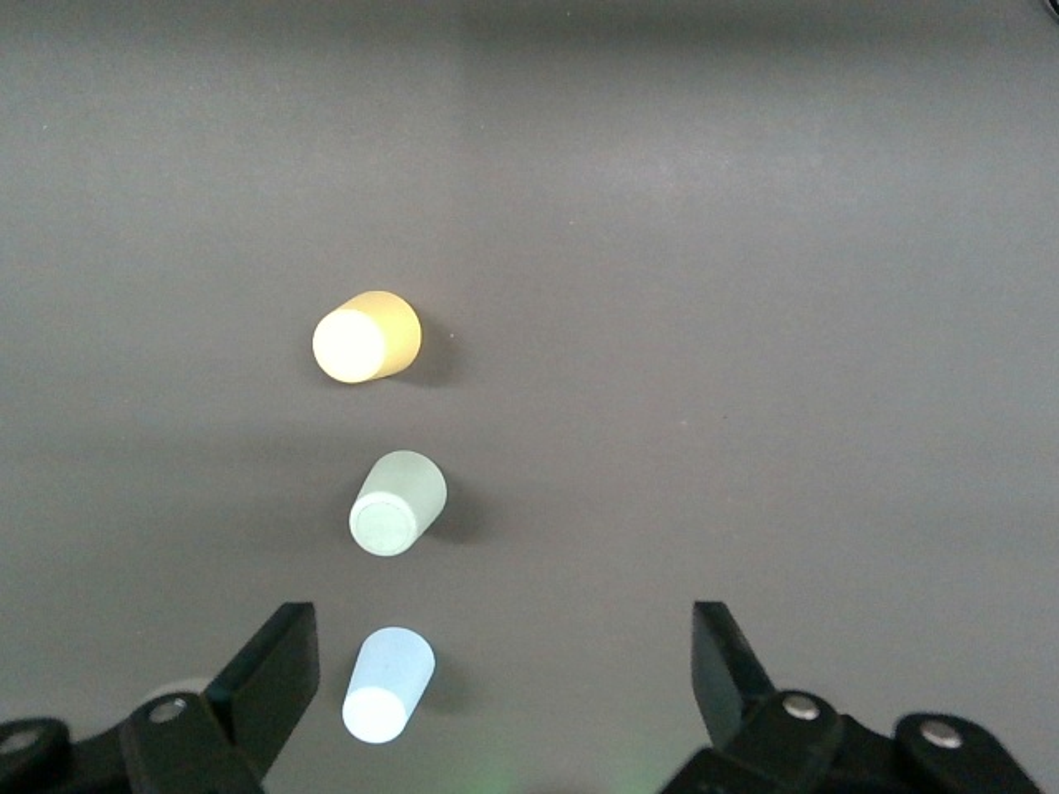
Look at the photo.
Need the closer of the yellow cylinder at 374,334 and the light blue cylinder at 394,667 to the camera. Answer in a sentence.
Comparing how far the yellow cylinder at 374,334 and the light blue cylinder at 394,667 are from the camera, the nearer is the yellow cylinder.
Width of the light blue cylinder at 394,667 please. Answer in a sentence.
In reality, the light blue cylinder at 394,667 is 2.5 in wide.
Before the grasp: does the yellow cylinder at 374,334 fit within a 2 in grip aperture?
no
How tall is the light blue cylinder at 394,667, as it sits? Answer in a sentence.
The light blue cylinder at 394,667 rises 3.7 in from the tabletop.
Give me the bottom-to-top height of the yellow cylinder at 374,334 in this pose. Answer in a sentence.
In this pose, the height of the yellow cylinder at 374,334 is 3.5 in.
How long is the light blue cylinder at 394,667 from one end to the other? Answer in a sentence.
The length of the light blue cylinder at 394,667 is about 4.2 in.
